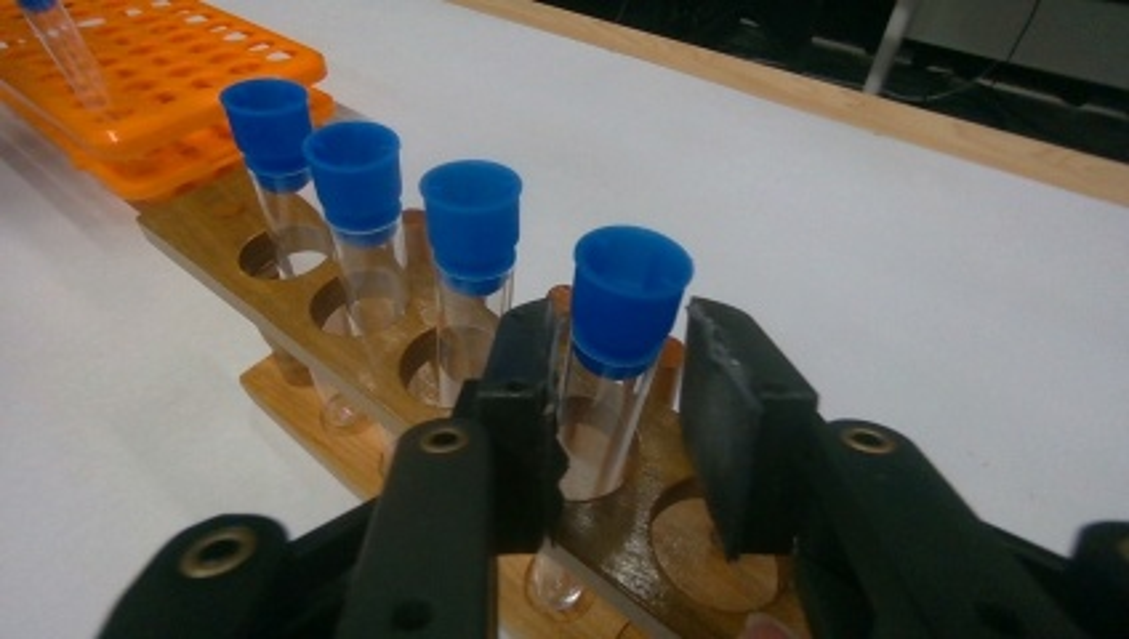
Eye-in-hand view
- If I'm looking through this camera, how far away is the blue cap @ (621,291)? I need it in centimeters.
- 7 cm
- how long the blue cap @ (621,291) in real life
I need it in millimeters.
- 19 mm
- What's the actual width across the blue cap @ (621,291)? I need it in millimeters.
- 13 mm
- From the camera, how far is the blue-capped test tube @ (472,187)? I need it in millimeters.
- 96 mm
